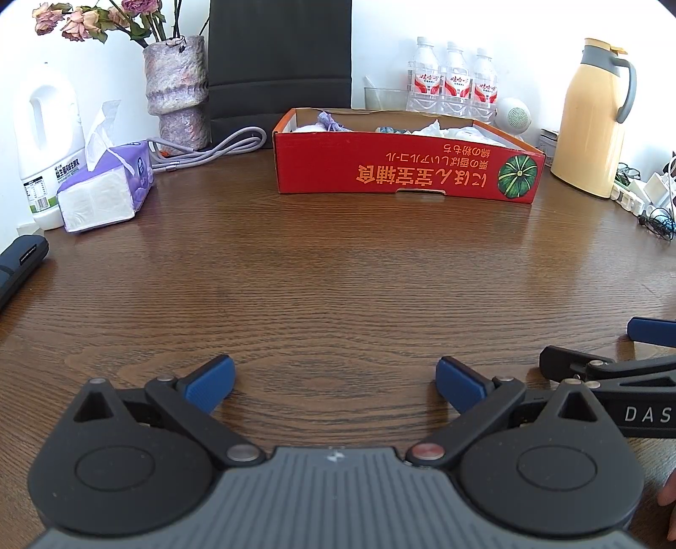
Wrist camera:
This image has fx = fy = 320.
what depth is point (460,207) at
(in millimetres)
319 millimetres
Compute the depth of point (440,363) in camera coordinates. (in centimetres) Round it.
14 centimetres
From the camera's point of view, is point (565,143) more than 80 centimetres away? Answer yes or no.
no
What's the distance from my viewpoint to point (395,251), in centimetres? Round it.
25 centimetres
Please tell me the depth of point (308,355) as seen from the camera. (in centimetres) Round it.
16 centimetres
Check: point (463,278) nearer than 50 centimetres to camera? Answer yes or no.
yes
